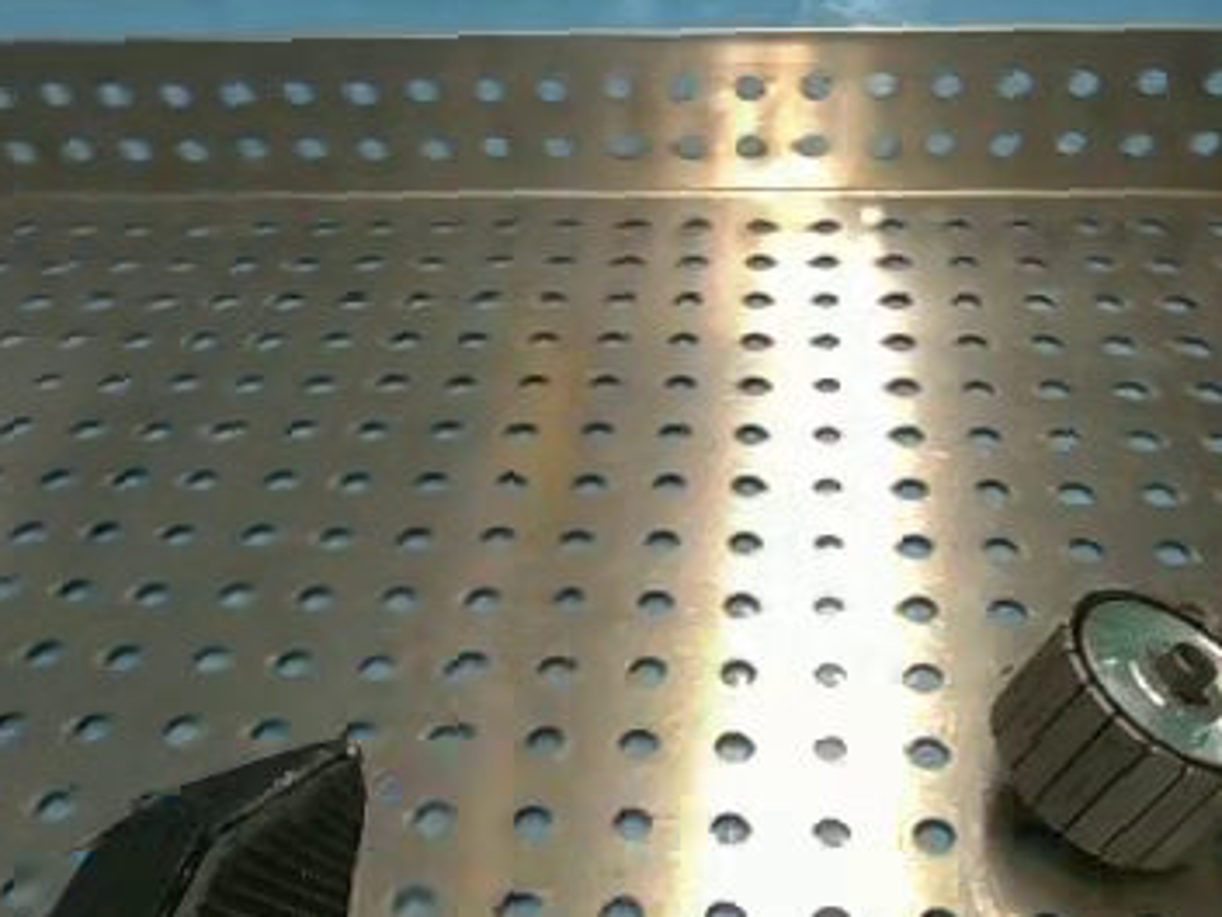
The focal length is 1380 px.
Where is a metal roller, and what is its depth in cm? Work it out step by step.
Position in the image: (1133, 720)
Edges: (1049, 825), (1217, 639)
Apparent size = √((1217 - 1049)² + (825 - 639)²) = 251 px
Actual size ≈ 3.6 cm
Distance = focal length × actual size / apparent size = 1380 × 3.6 / 251 = 19.8 cm
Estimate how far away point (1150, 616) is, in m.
0.20
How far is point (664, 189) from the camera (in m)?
0.31
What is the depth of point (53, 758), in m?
0.22
